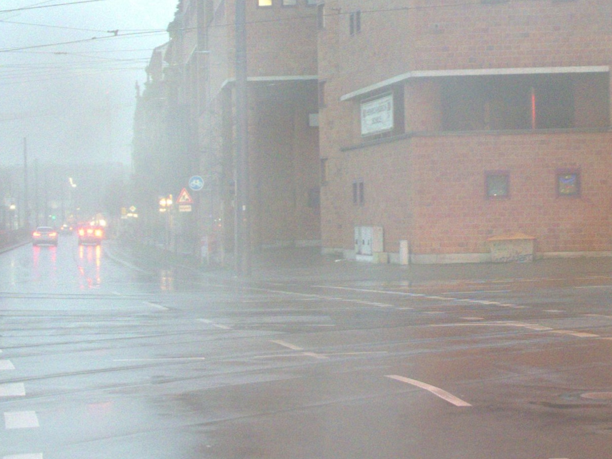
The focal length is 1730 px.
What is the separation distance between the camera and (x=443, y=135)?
58.9 m

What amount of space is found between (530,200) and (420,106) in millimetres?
5295

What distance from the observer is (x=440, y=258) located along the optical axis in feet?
193

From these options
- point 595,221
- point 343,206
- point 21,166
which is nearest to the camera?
point 21,166

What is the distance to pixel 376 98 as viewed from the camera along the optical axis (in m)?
69.0

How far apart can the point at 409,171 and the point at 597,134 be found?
23.2 ft

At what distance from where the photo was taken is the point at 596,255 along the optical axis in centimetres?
5832

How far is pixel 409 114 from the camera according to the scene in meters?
72.8

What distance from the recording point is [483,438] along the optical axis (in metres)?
58.8

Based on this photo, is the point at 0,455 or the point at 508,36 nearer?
the point at 0,455

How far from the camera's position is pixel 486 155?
193 feet

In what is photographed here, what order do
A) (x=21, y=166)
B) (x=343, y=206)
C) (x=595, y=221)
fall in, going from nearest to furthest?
(x=21, y=166) → (x=595, y=221) → (x=343, y=206)

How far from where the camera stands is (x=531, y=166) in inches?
2306

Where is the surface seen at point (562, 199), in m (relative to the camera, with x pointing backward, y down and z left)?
(-58.45, -1.01, -8.71)

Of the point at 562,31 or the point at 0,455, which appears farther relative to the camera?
the point at 562,31

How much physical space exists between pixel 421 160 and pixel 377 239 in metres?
6.32

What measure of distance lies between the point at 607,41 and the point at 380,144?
1138cm

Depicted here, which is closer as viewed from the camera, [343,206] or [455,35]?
[455,35]

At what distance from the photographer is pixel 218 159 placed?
7185 cm

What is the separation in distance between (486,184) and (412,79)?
16.1 ft

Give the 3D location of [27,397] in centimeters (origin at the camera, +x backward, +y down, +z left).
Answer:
(-1628, 156, 261)

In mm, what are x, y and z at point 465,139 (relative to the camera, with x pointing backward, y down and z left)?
(-58837, -3054, -5424)

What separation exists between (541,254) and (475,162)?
4.09 metres
